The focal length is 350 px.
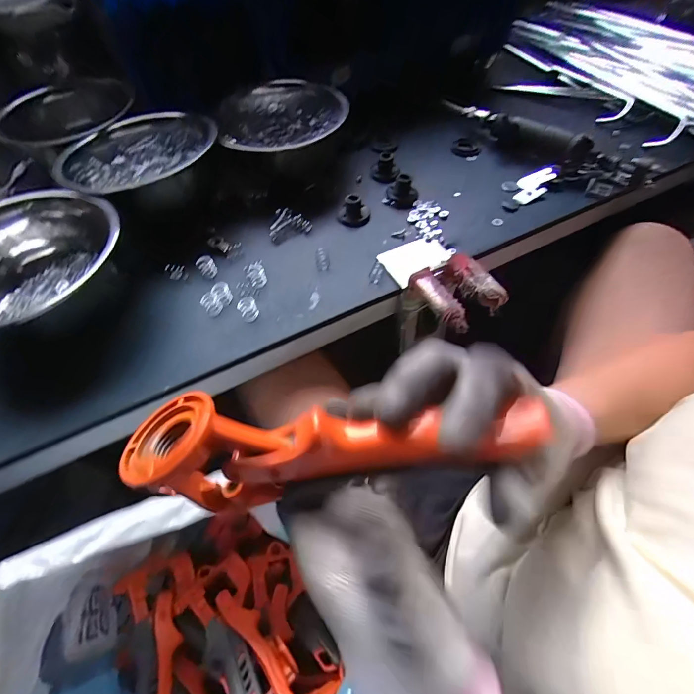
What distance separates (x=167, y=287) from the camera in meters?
0.405

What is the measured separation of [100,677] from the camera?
343mm

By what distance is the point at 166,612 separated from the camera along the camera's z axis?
40.4cm

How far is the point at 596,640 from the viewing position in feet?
0.535

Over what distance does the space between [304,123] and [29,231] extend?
382 millimetres

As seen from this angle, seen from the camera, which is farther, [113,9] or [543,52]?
[543,52]

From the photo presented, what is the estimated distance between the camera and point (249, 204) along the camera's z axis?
47.6 centimetres

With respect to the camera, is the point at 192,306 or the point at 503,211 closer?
the point at 192,306

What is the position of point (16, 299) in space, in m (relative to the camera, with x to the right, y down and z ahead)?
(-0.359, -0.052, 0.383)

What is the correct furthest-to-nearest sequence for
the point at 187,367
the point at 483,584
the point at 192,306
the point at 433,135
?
the point at 433,135, the point at 192,306, the point at 187,367, the point at 483,584

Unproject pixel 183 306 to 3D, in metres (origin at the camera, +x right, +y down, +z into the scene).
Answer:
(-0.183, -0.046, 0.396)

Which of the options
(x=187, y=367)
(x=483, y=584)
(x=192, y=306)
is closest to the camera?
(x=483, y=584)

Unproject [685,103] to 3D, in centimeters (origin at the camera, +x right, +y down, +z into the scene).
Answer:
(49.6, -35.6, 51.6)

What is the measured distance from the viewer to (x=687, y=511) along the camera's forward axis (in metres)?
0.181

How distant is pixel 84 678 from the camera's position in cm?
32.6

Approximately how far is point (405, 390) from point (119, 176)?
485 mm

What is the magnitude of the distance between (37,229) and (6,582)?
1.046 ft

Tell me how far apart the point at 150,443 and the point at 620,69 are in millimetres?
876

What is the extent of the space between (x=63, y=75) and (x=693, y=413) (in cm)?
84.8

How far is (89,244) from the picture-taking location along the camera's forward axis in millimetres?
399

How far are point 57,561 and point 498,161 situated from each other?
2.174 ft

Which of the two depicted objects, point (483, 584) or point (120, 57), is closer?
point (483, 584)

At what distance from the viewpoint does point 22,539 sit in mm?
631
